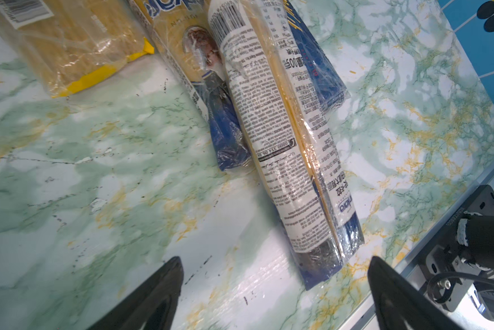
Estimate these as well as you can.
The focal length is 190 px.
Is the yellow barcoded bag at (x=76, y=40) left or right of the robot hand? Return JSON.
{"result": "left"}
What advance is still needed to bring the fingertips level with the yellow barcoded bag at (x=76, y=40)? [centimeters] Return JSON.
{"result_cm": 10.0}
